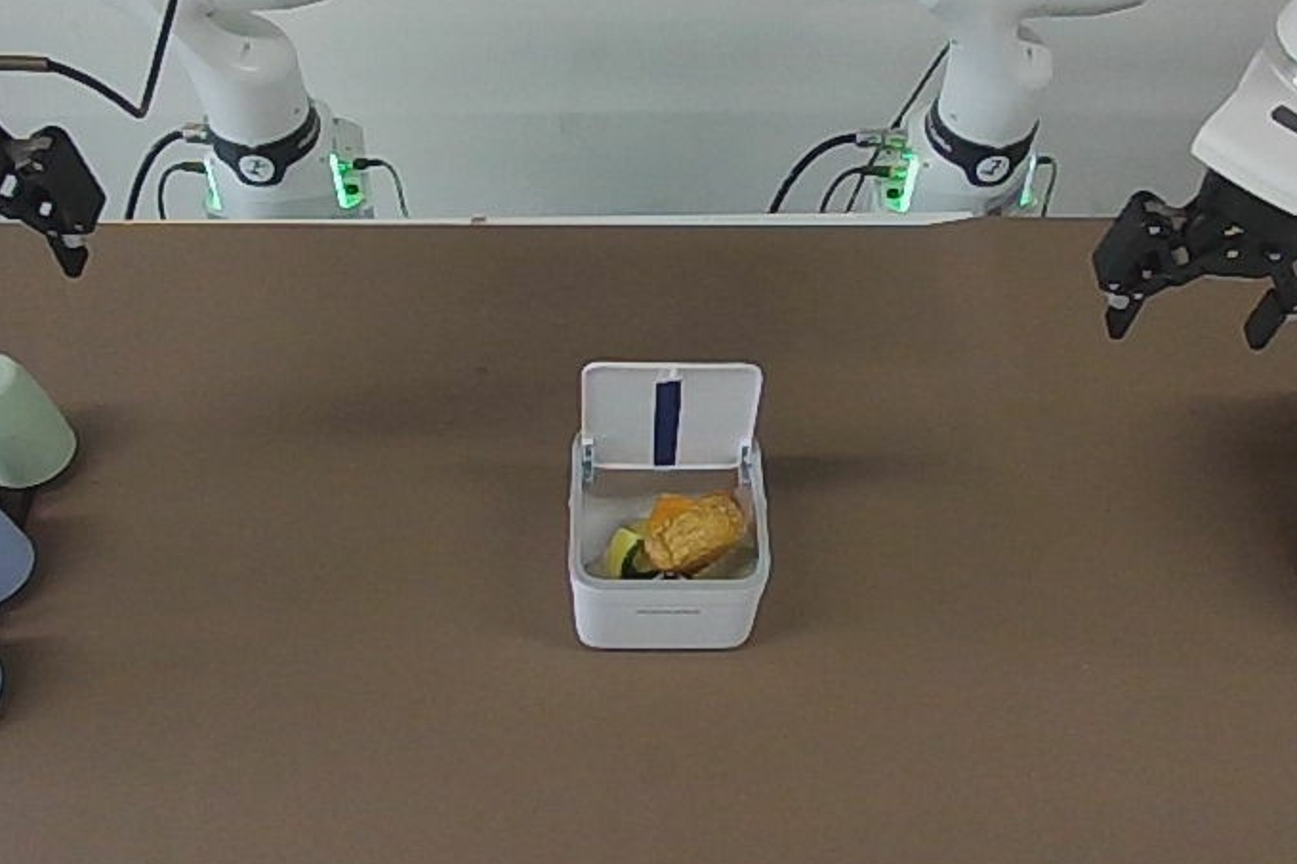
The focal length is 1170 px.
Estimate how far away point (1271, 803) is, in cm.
88.9
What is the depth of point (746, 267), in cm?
121.1
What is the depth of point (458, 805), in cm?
87.6
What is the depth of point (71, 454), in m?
1.032
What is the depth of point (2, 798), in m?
0.870
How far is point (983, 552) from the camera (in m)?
1.016
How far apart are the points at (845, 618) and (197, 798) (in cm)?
52.6
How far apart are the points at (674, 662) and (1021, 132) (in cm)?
74.9
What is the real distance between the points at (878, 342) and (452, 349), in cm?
41.7
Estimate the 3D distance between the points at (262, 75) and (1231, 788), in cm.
110.6
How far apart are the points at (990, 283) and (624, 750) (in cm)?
62.2
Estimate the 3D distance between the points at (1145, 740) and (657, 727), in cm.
38.2
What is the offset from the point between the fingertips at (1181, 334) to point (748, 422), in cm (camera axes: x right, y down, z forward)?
-26.6, 5.4, 14.9
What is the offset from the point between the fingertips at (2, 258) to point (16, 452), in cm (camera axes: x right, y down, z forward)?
-13.1, 12.1, 26.2
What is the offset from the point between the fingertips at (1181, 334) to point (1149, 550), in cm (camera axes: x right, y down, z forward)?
9.1, 16.2, 25.7
